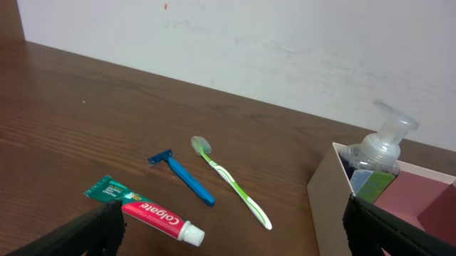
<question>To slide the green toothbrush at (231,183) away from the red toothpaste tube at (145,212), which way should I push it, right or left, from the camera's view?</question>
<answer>right</answer>
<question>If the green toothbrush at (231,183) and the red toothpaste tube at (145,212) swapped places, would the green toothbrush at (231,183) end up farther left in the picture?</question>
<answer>yes</answer>
